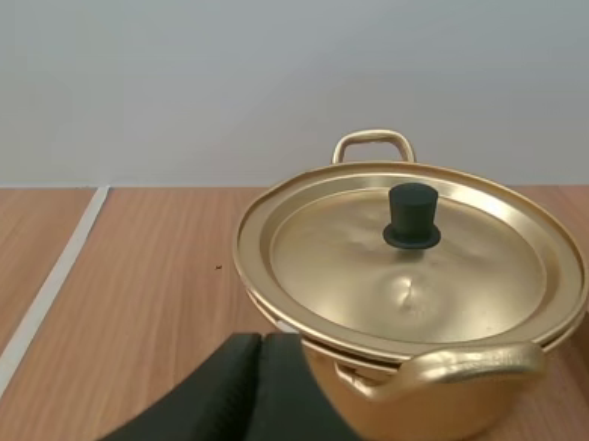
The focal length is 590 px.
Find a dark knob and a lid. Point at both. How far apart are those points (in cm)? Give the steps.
Dark knob: pixel (413, 230), depth ≈ 27.6 cm
Lid: pixel (393, 260), depth ≈ 27.1 cm
Gap in the image plane ≈ 1.7 cm
Depth gap = 27.6 - 27.1 = 0.5 cm
Total distance = √(gap in the image plane² + depth gap²) = √(1.7² + 0.5²) = 1.8 cm
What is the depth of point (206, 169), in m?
0.485
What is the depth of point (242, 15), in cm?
42.3
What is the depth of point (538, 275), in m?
0.274
